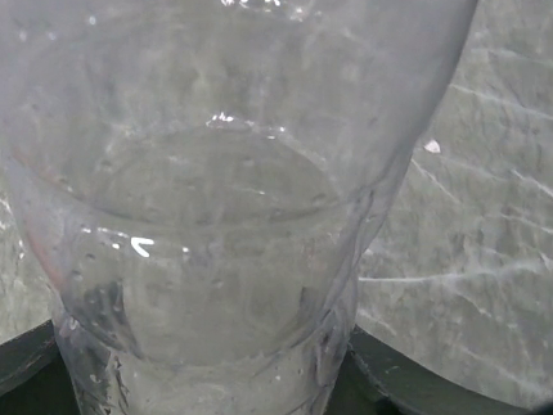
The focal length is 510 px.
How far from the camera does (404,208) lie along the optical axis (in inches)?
12.71

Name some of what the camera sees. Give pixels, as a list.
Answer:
- bottle (208, 249)

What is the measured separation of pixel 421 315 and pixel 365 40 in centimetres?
17.5

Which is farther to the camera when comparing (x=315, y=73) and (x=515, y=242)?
(x=315, y=73)

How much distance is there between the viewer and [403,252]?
0.312 m

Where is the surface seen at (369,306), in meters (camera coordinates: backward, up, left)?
(-0.303, -0.059, -0.055)

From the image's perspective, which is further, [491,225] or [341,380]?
[491,225]

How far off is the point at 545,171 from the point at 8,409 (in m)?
0.320

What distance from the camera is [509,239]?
0.994ft

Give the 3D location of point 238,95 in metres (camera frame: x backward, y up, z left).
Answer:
(-0.320, 0.070, 0.024)

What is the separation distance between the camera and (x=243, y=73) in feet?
1.062

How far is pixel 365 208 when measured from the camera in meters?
0.322

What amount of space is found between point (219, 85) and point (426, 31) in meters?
0.144

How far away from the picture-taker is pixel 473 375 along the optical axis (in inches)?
10.92

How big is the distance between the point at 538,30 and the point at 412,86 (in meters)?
0.092

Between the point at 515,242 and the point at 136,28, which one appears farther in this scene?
the point at 136,28

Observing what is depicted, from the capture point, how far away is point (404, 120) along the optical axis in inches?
13.44

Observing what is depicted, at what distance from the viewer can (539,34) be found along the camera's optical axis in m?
0.353
